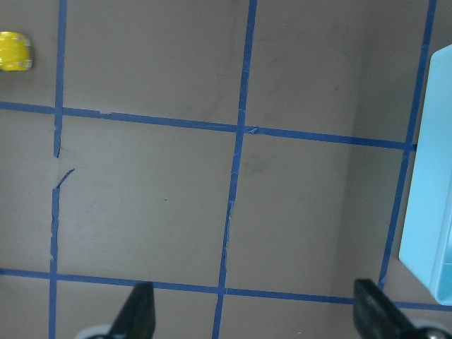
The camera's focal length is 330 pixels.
Which way in the image, up or down, should the robot move the teal bin located at (426, 247) to put it at the yellow beetle car?

up

Going by the photo, to move the teal bin located at (426, 247) to where the yellow beetle car is, would you go right or left?

left

Would advancing the gripper 10 cm along its pointing direction leave the fingertips short of the point level with the teal bin located at (426, 247)?

yes

If the gripper moves 40 cm forward, will its fingertips overshoot the yellow beetle car?

yes

